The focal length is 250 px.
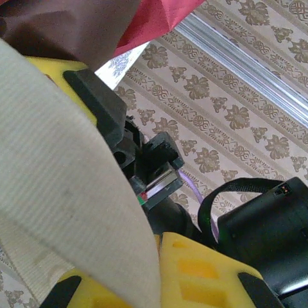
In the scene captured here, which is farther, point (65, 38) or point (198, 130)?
point (198, 130)

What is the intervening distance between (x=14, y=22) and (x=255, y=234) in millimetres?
164

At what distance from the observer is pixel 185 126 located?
0.65 metres

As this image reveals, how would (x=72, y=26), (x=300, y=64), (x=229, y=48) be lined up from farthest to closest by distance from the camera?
(x=229, y=48), (x=300, y=64), (x=72, y=26)

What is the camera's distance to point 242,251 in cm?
14.4

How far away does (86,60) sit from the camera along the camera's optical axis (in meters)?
0.15

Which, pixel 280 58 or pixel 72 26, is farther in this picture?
pixel 280 58

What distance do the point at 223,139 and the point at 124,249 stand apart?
2.091 ft

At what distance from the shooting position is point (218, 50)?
2.102 feet

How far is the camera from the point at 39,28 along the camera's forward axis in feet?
0.39

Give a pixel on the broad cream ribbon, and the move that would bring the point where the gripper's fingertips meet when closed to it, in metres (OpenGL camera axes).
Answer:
[43, 161], offset (-0.023, 0.033, 0.045)

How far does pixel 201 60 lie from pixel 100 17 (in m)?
0.58

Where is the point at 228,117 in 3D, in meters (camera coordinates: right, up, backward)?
(0.196, 0.096, -0.661)

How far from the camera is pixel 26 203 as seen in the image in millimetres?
46

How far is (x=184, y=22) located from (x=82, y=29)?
58.7cm

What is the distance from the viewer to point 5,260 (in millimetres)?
615

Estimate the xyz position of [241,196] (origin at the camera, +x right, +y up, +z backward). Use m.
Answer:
(0.231, -0.113, -0.658)

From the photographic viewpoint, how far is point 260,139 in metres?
0.66
